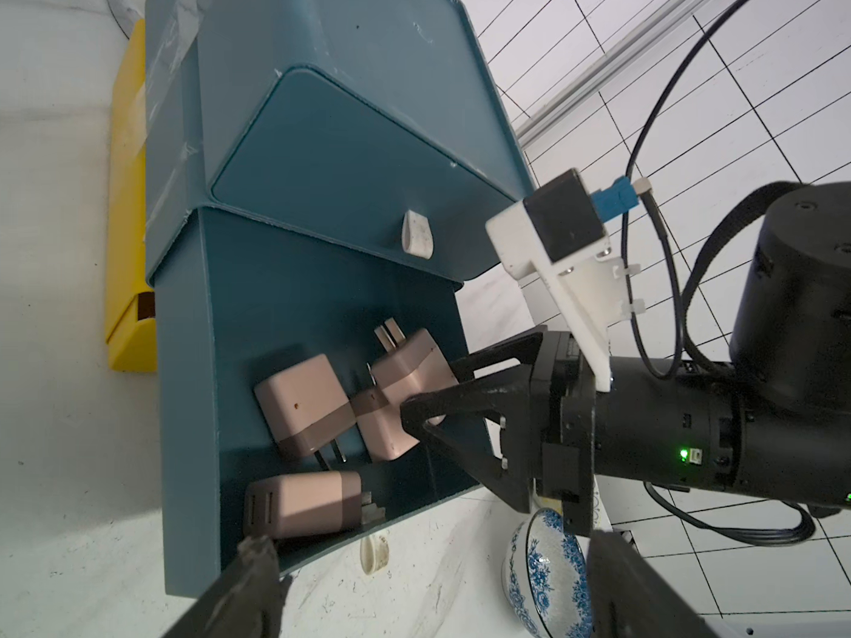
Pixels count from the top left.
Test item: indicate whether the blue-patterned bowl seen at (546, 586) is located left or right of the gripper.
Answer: Right.
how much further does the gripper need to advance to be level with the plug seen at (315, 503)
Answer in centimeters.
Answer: 6.7 centimeters forward.
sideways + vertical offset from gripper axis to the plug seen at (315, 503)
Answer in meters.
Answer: It's 0.048 meters left and 0.066 meters down in the gripper's frame.
